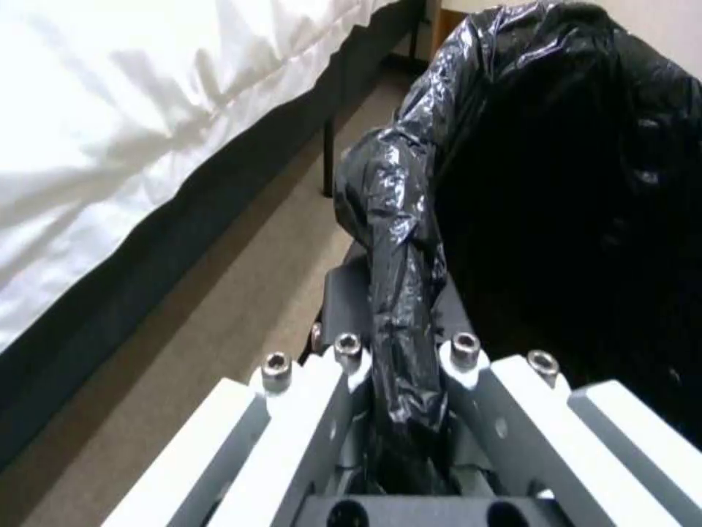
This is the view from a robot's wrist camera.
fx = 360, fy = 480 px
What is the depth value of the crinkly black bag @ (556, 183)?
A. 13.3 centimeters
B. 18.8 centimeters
B
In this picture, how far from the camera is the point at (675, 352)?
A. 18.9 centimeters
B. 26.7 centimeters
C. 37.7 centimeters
A
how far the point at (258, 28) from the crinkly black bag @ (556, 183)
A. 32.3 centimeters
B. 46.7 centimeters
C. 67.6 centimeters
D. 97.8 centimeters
A
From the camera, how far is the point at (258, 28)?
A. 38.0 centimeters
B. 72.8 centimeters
A
